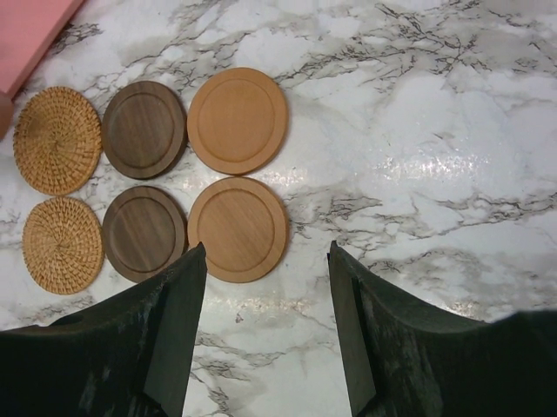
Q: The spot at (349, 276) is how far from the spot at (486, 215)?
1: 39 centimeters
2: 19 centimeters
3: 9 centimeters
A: 2: 19 centimeters
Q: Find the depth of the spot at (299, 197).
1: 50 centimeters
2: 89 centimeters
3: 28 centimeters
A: 3: 28 centimeters
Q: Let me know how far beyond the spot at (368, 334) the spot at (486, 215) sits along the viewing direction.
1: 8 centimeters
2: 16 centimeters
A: 2: 16 centimeters
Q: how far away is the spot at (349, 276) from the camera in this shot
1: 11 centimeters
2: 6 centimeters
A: 1: 11 centimeters
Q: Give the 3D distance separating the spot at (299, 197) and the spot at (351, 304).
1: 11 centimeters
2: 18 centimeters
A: 2: 18 centimeters
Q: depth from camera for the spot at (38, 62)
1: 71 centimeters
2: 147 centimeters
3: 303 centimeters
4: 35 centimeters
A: 4: 35 centimeters
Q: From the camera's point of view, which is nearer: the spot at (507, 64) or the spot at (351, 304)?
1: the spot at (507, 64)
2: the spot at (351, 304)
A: 2: the spot at (351, 304)
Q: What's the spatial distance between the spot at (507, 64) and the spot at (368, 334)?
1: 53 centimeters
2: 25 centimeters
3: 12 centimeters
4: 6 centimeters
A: 2: 25 centimeters
